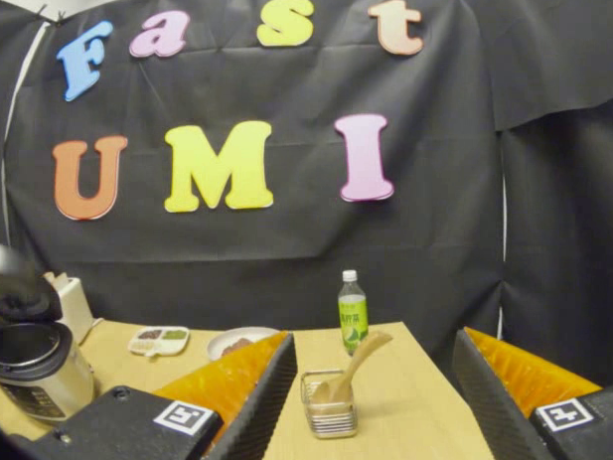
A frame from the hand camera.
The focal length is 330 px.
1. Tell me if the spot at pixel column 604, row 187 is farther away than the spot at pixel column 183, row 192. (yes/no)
no
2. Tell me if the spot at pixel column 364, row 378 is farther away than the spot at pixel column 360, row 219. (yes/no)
no
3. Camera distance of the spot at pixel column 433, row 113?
35.2 in
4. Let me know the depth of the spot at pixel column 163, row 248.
36.9 in
